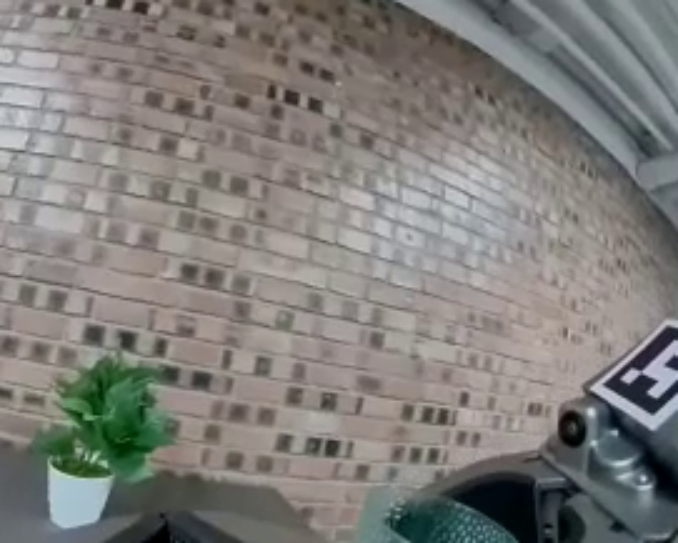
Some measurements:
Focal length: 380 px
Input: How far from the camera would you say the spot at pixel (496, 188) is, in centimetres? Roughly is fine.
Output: I'd estimate 141 cm.
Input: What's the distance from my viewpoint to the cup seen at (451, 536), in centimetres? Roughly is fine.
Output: It's roughly 19 cm from the lens.
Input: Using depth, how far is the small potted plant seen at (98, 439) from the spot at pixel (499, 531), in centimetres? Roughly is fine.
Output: Around 45 cm.
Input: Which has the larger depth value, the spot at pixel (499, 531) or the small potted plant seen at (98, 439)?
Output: The small potted plant seen at (98, 439) lies farther out.
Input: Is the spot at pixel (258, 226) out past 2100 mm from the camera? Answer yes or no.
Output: No
